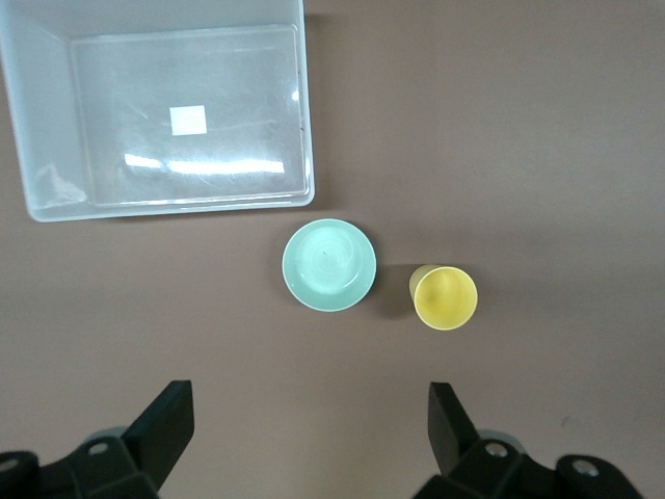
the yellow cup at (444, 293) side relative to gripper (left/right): Right
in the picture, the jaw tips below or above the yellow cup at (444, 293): Below
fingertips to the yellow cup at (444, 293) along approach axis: 0.364 m
